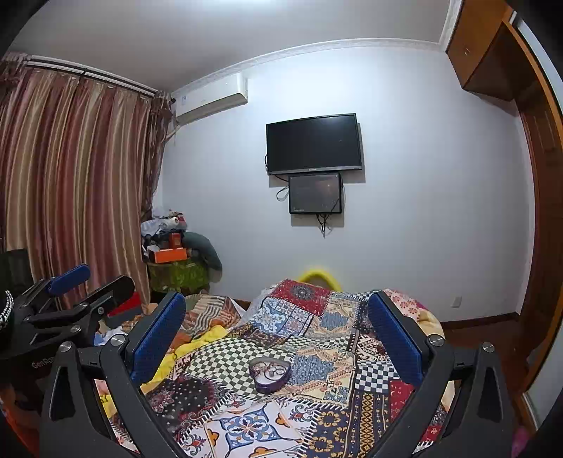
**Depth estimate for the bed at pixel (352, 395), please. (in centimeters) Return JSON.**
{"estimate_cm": 34.6}

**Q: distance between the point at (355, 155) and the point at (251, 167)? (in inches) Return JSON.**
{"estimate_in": 34.1}

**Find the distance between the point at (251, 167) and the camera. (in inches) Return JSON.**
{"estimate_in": 70.8}

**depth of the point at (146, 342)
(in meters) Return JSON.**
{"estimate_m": 0.071}

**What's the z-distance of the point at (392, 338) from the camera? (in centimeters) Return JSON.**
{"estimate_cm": 8.7}

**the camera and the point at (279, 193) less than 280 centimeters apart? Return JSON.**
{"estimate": true}

